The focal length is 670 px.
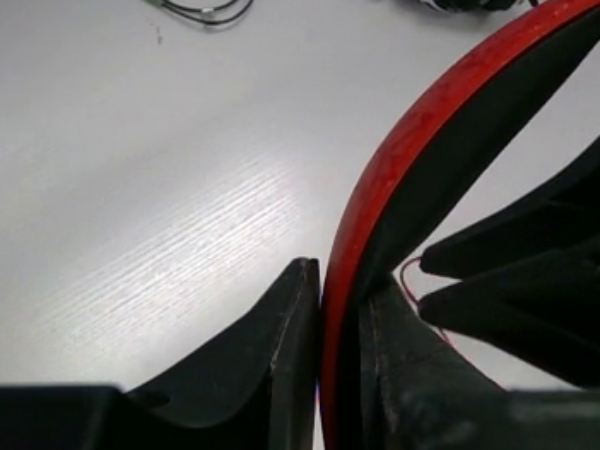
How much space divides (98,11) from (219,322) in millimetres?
289

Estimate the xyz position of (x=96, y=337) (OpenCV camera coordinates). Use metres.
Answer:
(-0.139, 0.077, 0.479)

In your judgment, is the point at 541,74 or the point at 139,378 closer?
the point at 541,74

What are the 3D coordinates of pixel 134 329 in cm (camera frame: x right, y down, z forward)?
(-11.6, 7.3, 48.7)

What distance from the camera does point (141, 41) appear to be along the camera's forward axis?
58.0 centimetres

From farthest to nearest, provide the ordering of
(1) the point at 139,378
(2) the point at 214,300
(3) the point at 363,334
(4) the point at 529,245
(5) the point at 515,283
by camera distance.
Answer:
1. (2) the point at 214,300
2. (1) the point at 139,378
3. (4) the point at 529,245
4. (5) the point at 515,283
5. (3) the point at 363,334

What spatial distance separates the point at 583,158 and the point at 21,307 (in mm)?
379

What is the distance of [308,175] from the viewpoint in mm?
569

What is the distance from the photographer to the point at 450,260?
0.29 meters

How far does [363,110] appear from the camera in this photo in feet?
2.00

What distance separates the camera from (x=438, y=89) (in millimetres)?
112

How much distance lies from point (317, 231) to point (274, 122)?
0.346 feet

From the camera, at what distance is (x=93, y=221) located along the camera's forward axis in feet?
1.67

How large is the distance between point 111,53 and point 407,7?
29.7 centimetres

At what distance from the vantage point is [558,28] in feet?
0.34

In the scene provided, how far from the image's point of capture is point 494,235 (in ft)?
0.92

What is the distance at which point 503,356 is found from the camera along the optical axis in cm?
54.2

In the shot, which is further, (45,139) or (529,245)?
(45,139)

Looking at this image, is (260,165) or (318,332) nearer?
(318,332)

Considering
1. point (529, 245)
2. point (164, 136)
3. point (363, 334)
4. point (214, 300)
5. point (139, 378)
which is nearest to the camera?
point (363, 334)

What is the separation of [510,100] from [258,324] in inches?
2.19

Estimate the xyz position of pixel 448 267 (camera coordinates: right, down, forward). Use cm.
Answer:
(6.7, 1.9, 29.6)

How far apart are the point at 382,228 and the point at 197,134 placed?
461mm
